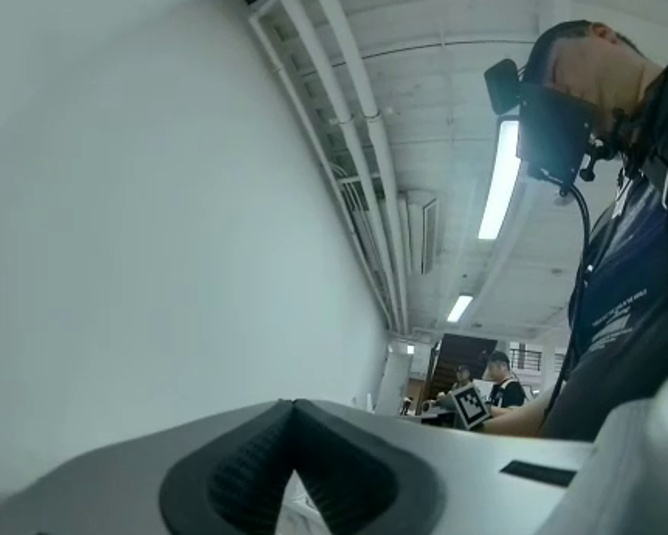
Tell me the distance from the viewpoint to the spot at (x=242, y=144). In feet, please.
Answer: Seen from the camera, the spot at (x=242, y=144) lies at a depth of 4.4 feet.
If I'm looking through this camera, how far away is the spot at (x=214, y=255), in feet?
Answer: In camera coordinates, the spot at (x=214, y=255) has a depth of 3.8 feet.
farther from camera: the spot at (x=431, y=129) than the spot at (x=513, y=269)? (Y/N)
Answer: N
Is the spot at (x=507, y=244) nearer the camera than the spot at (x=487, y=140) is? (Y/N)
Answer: N
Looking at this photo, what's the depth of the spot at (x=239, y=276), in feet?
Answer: The spot at (x=239, y=276) sits 4.4 feet from the camera.
